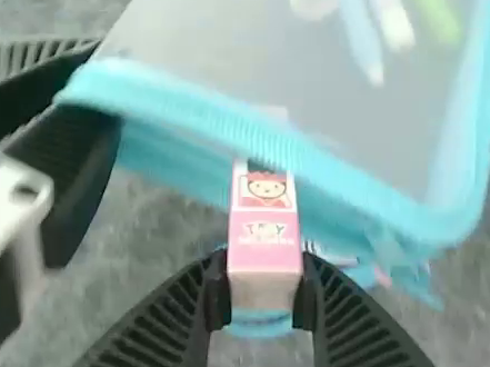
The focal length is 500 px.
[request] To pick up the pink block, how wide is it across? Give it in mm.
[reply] The width of the pink block is 16 millimeters.
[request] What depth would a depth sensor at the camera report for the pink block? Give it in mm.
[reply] In this image, the depth of the pink block is roughly 122 millimeters.
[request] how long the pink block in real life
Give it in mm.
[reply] The object referred to as the pink block is roughly 36 millimeters long.
